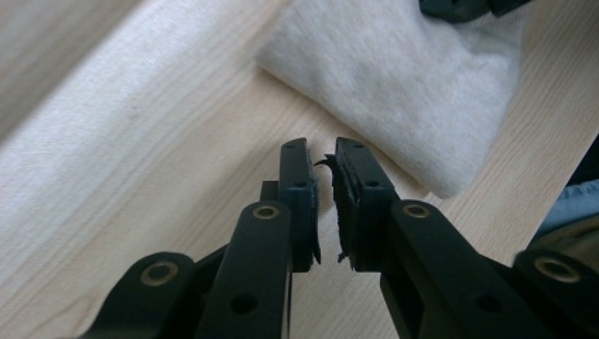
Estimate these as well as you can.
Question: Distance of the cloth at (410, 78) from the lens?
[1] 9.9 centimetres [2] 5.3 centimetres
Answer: 1

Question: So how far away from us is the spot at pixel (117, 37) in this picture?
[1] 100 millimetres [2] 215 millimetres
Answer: 1

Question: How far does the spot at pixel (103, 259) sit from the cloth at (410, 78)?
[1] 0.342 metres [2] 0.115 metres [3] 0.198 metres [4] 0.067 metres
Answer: 2

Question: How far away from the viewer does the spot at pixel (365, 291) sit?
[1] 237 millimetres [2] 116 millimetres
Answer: 2

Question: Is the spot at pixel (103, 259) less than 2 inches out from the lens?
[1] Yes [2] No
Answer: 2

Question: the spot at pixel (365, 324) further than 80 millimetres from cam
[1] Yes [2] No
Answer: 1

